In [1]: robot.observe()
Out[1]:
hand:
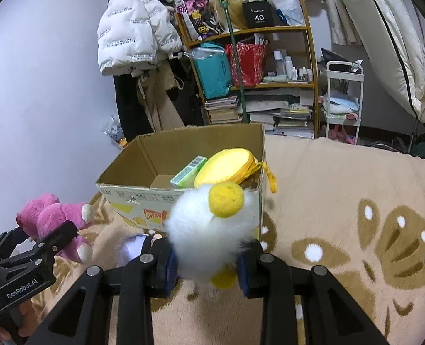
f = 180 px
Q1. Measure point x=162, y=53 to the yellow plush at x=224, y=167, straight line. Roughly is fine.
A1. Measured in 3D, the distance from point x=162, y=53 to the yellow plush at x=224, y=167 is 93 cm.

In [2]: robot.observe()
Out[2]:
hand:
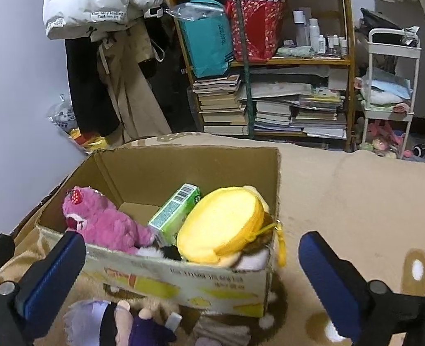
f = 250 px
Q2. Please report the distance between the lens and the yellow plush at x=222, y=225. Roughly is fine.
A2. From the viewpoint of this photo, the yellow plush at x=222, y=225 is 21 cm away.

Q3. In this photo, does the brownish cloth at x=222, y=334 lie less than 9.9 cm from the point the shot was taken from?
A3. nope

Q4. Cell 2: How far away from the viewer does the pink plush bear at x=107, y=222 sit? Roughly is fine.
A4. The camera's distance to the pink plush bear at x=107, y=222 comes out to 25 cm.

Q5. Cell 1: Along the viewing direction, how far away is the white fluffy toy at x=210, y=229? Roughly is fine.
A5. The depth at the white fluffy toy at x=210, y=229 is 8 cm.

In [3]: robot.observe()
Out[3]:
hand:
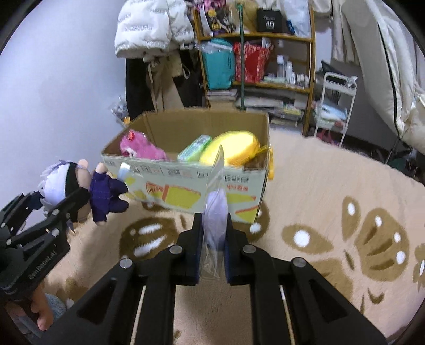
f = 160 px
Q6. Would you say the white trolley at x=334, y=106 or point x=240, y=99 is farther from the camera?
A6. Between the white trolley at x=334, y=106 and point x=240, y=99, the object deeper in the scene is point x=240, y=99.

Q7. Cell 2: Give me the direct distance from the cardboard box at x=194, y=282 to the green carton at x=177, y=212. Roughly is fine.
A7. The straight-line distance between the cardboard box at x=194, y=282 and the green carton at x=177, y=212 is 11 cm.

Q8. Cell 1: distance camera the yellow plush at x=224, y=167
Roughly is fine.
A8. Relative to the camera, the yellow plush at x=224, y=167 sits at a depth of 22 cm.

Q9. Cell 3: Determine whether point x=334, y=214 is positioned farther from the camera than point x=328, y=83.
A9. nope

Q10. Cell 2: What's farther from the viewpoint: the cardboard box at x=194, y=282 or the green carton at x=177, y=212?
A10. Between the cardboard box at x=194, y=282 and the green carton at x=177, y=212, the greater distance from the camera belongs to the green carton.

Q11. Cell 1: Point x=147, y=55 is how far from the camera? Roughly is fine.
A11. The camera sees point x=147, y=55 at a depth of 68 cm.

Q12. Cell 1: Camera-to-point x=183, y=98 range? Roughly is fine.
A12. In camera coordinates, point x=183, y=98 has a depth of 112 cm.

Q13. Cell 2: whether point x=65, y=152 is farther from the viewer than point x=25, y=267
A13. yep

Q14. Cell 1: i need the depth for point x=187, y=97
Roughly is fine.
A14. The distance between the lens and point x=187, y=97 is 113 cm.

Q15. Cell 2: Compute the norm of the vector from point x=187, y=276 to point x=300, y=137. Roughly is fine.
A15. Point x=187, y=276 and point x=300, y=137 are 102 cm apart.

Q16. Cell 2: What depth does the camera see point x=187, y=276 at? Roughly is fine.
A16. The camera sees point x=187, y=276 at a depth of 19 cm.

